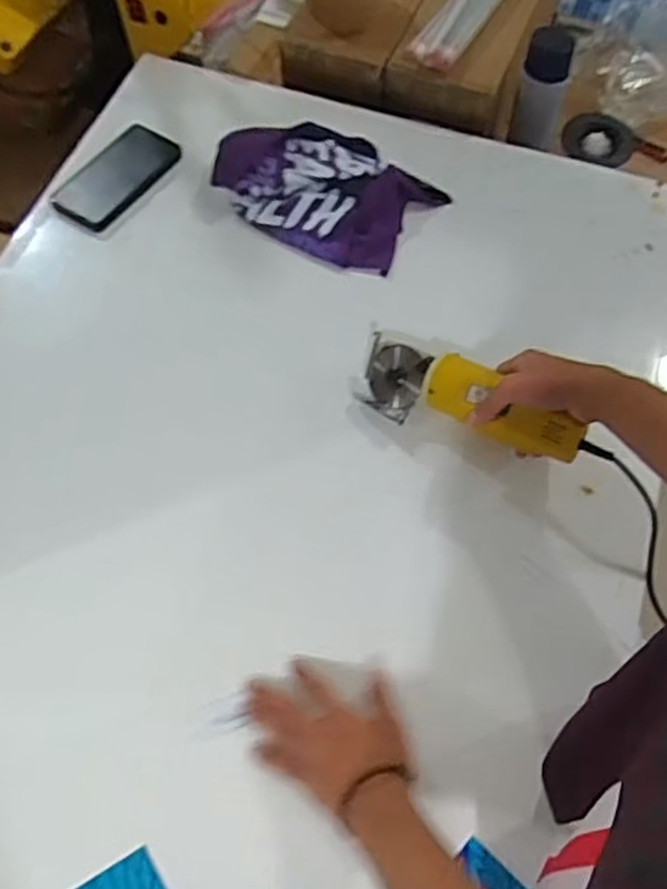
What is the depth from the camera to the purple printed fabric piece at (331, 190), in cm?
90.4
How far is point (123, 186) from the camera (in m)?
0.918
